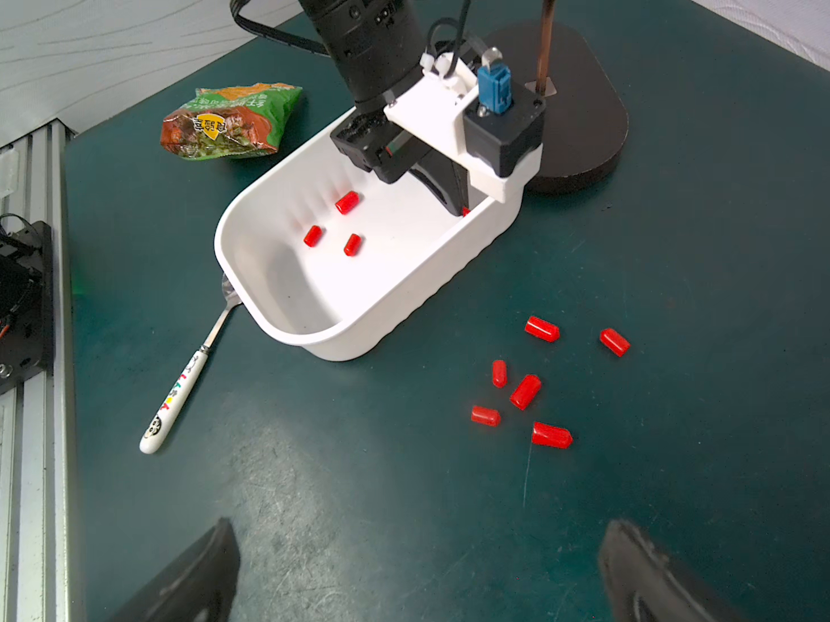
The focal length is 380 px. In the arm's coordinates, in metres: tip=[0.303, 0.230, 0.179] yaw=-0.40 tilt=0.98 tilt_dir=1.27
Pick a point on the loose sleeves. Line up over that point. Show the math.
Loose sleeves: at (526, 391)
Where the gripper would land: (453, 557)
Error right in the picture ~ 0.057 m
Error up in the picture ~ 0.097 m
Picture right, in the arm's axes = (cos(yaw), sin(yaw)) = (cos(-0.40), sin(-0.40)) = (0.921, -0.389)
Picture up, in the arm's axes = (-sin(yaw), cos(yaw)) = (0.389, 0.921)
Move = error right * picture right + error up * picture up = 0.057 * (0.921, -0.389) + 0.097 * (0.389, 0.921) = (0.090, 0.067) m
New position = tip + move = (0.303, 0.230) + (0.090, 0.067) = (0.393, 0.297) m
Length of the move = sqrt(0.090**2 + 0.067**2) = 0.112 m
Lined up before moving (within 0.02 m)? 0.112 >= 0.02, so no
